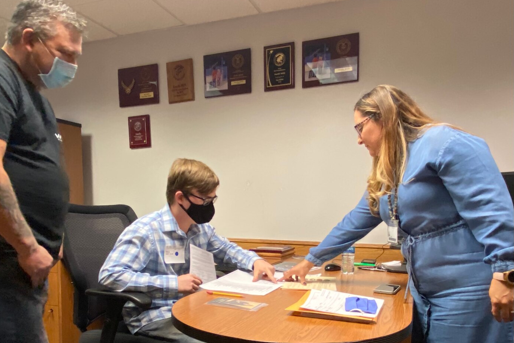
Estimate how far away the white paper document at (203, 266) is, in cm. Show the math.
Edge pixels: (202, 249), (202, 283)
True span ≈ 14.4 cm
Span in pixels = 283 - 249 = 34 px
Focal length ≈ 410 px
Depth = focal length * true span / span in pixels = 410 * 14.4 / 34 = 173.6 cm
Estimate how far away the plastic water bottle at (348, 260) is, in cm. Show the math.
Edge pixels: (350, 246), (349, 274)
True span ≈ 12.9 cm
Span in pixels = sqrt((350 - 349)^2 + (274 - 246)^2) = 28 px
Depth = focal length * true span / span in pixels = 410 * 12.9 / 28 = 188.9 cm
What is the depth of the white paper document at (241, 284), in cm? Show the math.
Edge pixels: (200, 286), (282, 283)
True span ≈ 31.1 cm
Span in pixels = sqrt((282 - 200)^2 + (286 - 283)^2) = 82 px
Depth = focal length * true span / span in pixels = 410 * 31.1 / 82 = 155.5 cm
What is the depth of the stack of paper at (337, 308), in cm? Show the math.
Edge pixels: (287, 307), (377, 317)
True span ≈ 26.1 cm
Span in pixels = sqrt((377 - 287)^2 + (317 - 307)^2) = 91 px
Depth = focal length * true span / span in pixels = 410 * 26.1 / 91 = 117.6 cm
